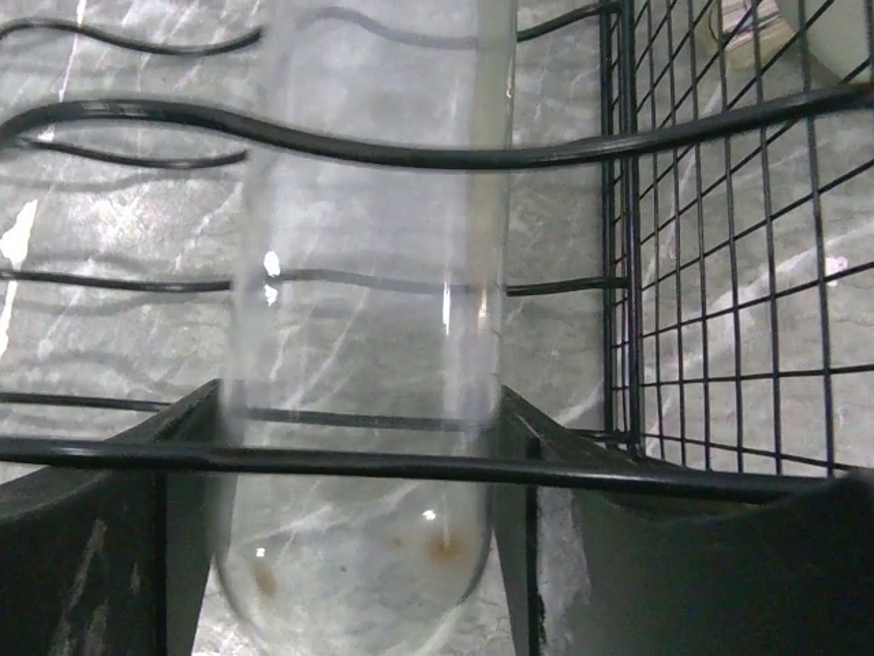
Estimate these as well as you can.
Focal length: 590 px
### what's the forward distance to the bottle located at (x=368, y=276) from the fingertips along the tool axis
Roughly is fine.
About 47 mm.

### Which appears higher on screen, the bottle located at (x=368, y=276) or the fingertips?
The bottle located at (x=368, y=276).

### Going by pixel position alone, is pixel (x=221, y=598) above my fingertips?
No.

